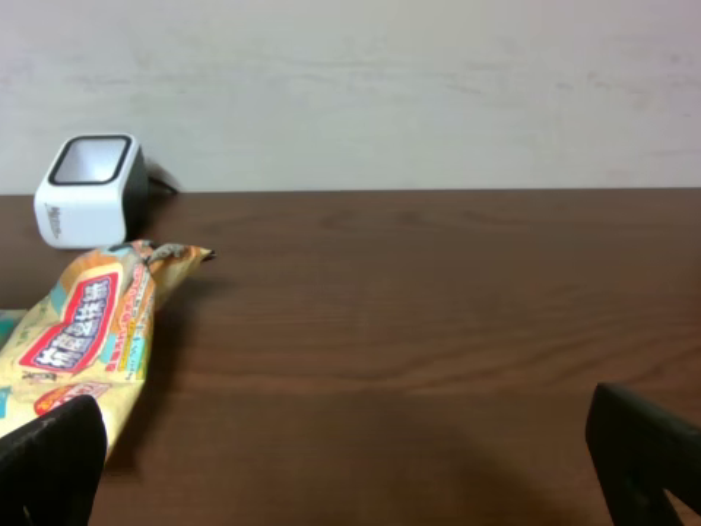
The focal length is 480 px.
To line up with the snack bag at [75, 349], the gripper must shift left.
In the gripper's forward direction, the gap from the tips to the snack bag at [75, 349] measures 18.2 cm.
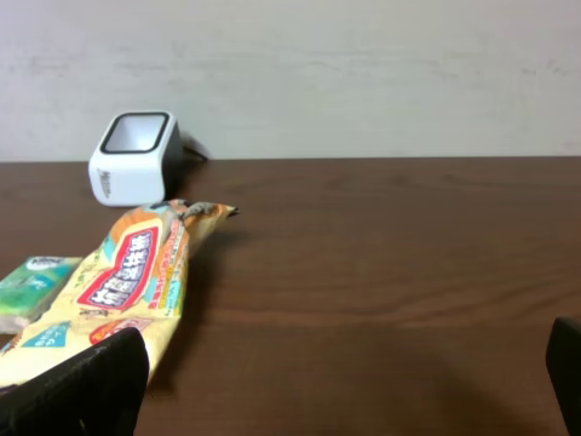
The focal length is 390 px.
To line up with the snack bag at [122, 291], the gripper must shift left.
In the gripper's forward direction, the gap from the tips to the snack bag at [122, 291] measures 18.1 cm.
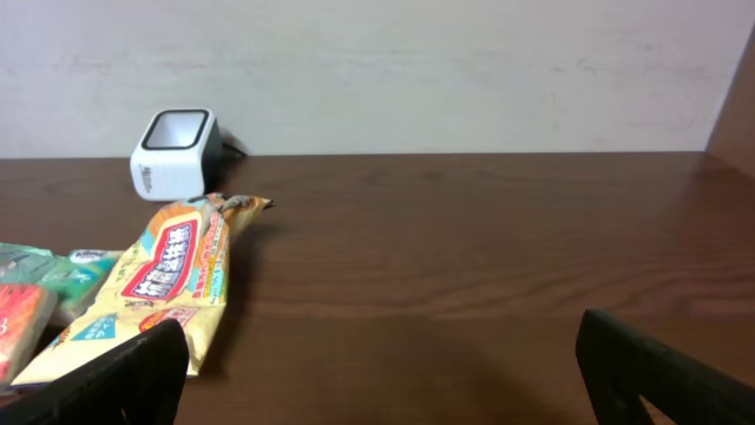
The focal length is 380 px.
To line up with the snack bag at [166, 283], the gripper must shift left.
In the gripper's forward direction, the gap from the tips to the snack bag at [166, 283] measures 18.1 cm.
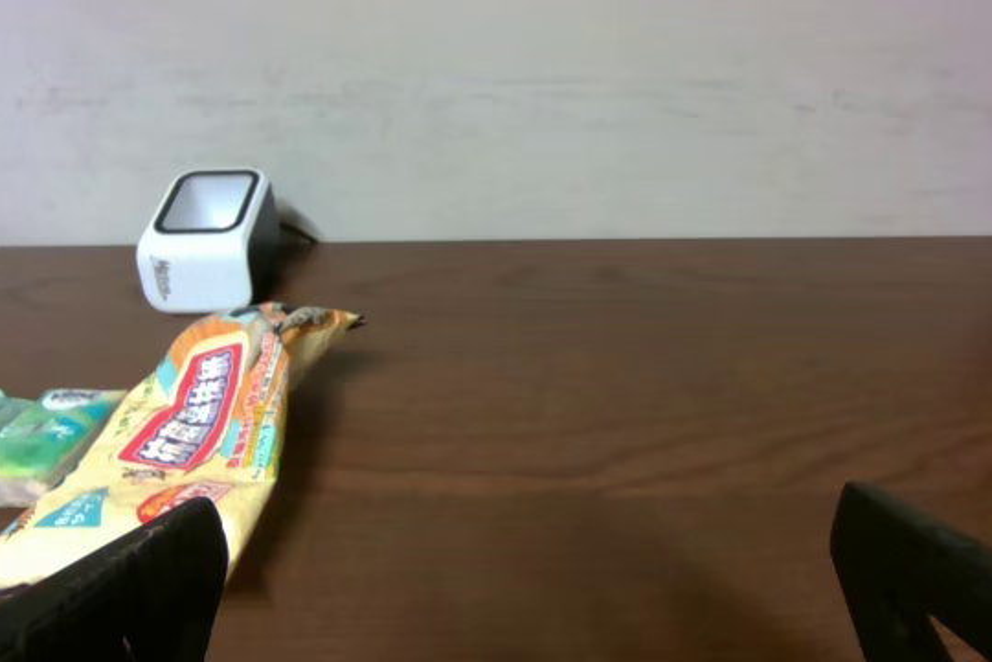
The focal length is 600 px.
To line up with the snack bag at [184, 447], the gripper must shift left.
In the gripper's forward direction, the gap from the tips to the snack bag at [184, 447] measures 17.6 cm.
